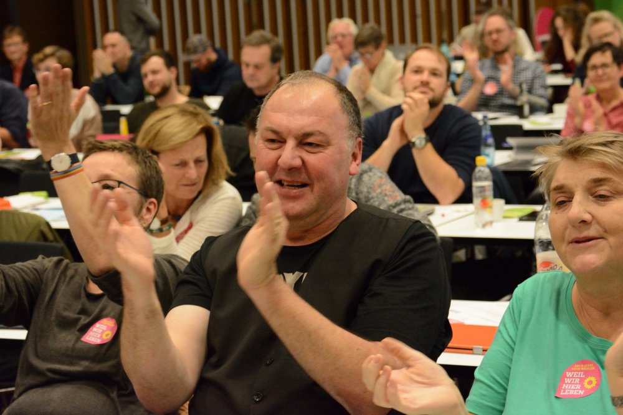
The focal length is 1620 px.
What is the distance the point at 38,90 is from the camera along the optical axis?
4591 mm

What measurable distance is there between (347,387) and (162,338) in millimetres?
414

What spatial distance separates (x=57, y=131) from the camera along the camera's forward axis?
464 cm

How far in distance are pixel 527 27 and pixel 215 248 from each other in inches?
818

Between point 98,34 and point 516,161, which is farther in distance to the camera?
point 98,34

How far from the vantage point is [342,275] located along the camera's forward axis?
3.60m

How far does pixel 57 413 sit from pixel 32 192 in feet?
17.6

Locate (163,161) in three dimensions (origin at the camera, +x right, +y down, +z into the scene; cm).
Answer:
(-58, -18, 638)

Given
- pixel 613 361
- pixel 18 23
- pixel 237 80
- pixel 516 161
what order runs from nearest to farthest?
pixel 613 361
pixel 516 161
pixel 237 80
pixel 18 23

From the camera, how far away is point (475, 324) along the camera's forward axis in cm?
484

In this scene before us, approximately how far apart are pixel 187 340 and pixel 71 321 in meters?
0.87

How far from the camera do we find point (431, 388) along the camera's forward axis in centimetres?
271

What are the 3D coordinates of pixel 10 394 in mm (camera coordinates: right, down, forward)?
(-1052, 652, 5671)

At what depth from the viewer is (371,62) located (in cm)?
1502

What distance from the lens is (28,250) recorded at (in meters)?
5.64

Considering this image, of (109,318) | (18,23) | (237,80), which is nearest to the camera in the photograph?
(109,318)

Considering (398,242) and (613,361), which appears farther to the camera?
(398,242)

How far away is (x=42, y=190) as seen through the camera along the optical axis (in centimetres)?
958

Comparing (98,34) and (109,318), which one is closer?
(109,318)

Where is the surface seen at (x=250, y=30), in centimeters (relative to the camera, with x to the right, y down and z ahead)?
(-93, -270, 2476)

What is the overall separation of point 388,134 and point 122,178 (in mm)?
4073

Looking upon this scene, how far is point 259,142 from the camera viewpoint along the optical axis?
147 inches

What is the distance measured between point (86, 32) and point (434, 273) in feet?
70.9
